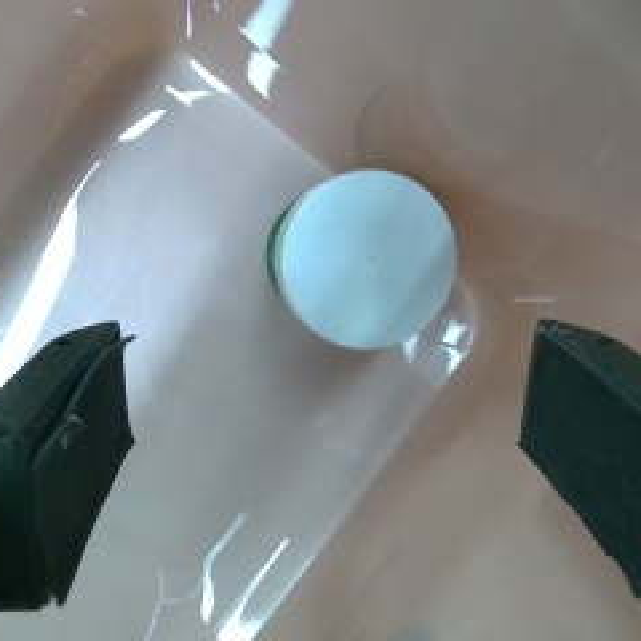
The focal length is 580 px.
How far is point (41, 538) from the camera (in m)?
0.07
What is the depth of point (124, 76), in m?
0.17
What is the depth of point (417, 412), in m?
0.19
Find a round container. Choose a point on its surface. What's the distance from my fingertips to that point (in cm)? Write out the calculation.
Where the fingertips would meet: at (319, 359), depth ~ 11.4 cm
Round container: at (361, 255), depth ~ 13.0 cm
Forward = object depth - fingertip depth = 13.0 - 11.4 = 1.6 cm
Right of the fingertips ~ 1.1 cm
Down from the fingertips ~ -2.2 cm
Straight-line distance = sqrt(forward**2 + right**2 + down**2) = sqrt(1.6**2 + 1.1**2 + (-2.2)**2) = 2.9 cm
